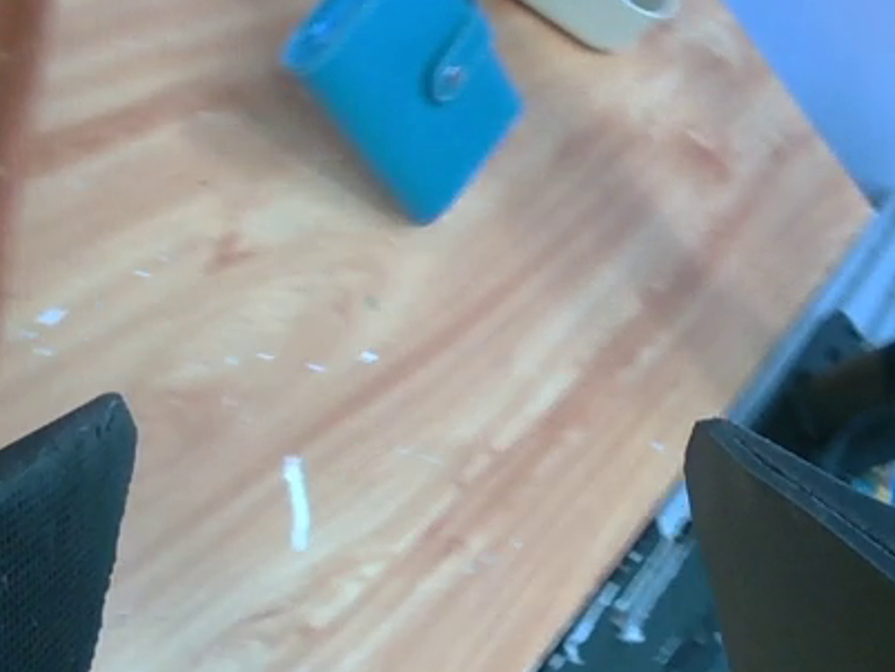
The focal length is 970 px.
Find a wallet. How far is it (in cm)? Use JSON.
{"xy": [388, 52], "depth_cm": 36.3}
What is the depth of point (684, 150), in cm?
59.8
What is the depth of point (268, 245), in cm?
38.7
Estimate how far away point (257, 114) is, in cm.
41.2
